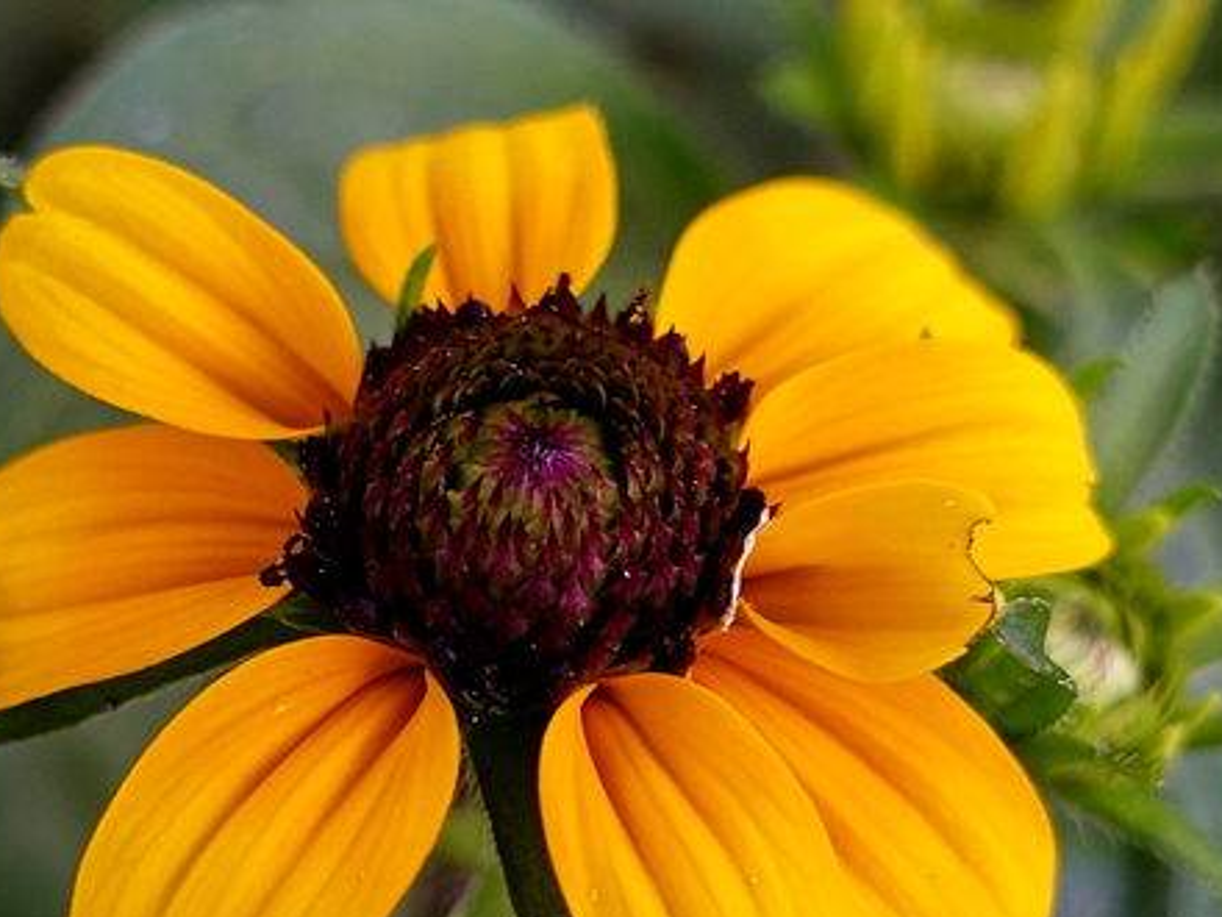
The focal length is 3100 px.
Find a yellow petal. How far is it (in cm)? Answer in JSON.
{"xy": [265, 843], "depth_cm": 9.4}
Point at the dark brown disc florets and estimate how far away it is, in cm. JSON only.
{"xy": [529, 498], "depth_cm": 9.7}
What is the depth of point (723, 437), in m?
0.101
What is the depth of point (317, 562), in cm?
10.0
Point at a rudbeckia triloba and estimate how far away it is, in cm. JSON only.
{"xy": [534, 584], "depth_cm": 9.7}
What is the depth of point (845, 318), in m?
0.110
